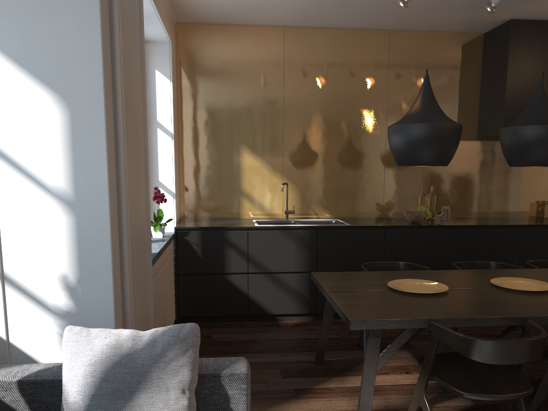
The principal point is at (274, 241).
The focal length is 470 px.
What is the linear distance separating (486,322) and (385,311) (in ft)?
1.60

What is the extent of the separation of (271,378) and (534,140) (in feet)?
7.08

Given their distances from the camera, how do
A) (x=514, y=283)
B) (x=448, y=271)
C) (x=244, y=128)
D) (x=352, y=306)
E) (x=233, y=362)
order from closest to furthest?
(x=233, y=362) < (x=352, y=306) < (x=514, y=283) < (x=448, y=271) < (x=244, y=128)

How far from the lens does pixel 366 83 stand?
15.8 feet

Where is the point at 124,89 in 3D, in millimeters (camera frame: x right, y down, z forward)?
(-669, -677, 2116)

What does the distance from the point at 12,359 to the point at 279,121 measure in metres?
3.45

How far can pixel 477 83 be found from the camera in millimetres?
4928

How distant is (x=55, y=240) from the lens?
1988 mm

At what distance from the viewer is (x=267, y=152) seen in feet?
15.8

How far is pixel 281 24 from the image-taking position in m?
4.60

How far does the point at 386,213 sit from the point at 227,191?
67.1 inches

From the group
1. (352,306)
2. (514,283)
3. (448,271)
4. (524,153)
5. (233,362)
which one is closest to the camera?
(233,362)

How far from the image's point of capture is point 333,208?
4.98 meters

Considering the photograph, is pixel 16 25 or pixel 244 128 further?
pixel 244 128

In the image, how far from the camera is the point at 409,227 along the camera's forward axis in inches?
172

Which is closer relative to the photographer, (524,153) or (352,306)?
(352,306)

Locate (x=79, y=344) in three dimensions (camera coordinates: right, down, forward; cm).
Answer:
(-66, 35, 162)

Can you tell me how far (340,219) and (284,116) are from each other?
3.89ft

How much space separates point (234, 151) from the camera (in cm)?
479

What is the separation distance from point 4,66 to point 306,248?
9.43 feet

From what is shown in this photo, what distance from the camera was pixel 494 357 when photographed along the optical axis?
6.71ft

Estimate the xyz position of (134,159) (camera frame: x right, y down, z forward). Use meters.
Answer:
(-0.74, -0.43, 2.51)
